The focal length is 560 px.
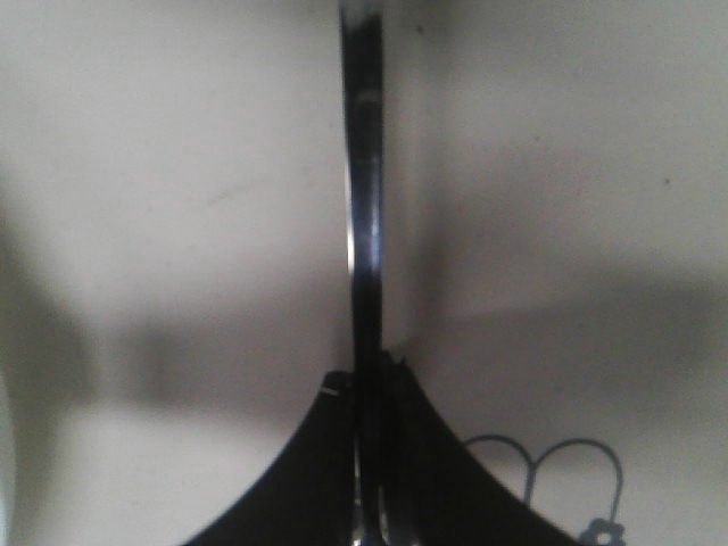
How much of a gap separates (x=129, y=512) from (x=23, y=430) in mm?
31

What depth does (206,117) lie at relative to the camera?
0.116 metres

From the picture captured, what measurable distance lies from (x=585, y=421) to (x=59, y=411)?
123 mm

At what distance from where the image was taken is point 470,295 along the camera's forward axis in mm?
128

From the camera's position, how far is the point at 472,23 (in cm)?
11.5

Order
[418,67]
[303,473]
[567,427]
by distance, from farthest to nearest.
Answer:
1. [567,427]
2. [418,67]
3. [303,473]

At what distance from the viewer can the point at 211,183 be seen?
0.390ft

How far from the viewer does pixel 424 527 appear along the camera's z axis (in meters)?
0.064

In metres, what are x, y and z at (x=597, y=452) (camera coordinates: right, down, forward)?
(0.058, 0.047, 0.139)

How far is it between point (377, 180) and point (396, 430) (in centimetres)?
4.8

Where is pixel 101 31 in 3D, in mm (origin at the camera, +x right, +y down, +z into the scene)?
(-51, -45, 111)

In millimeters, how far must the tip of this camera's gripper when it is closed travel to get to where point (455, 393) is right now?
26

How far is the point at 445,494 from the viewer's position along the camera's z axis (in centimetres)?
7.1

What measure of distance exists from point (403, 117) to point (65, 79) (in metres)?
0.068

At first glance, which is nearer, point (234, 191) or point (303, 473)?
point (303, 473)

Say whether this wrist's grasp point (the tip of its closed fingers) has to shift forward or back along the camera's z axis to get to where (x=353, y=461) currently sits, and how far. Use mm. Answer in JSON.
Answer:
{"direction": "back", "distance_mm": 20}

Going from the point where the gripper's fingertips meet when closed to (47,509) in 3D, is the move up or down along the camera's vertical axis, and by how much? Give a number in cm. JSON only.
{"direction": "down", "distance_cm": 2.7}

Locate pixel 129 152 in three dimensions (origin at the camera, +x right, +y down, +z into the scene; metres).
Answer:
(-0.048, -0.022, 0.117)

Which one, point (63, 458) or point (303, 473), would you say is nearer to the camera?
point (303, 473)

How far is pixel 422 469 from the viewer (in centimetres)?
7.7

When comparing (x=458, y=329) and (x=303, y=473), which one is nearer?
(x=303, y=473)

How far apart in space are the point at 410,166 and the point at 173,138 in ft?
0.163

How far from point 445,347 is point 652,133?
0.212ft

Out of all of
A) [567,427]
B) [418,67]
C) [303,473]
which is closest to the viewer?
[303,473]

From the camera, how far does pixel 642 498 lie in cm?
14.3

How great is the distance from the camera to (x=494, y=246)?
125 mm

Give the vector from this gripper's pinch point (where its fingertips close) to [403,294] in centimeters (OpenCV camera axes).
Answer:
(0.7, -2.4, 1.0)
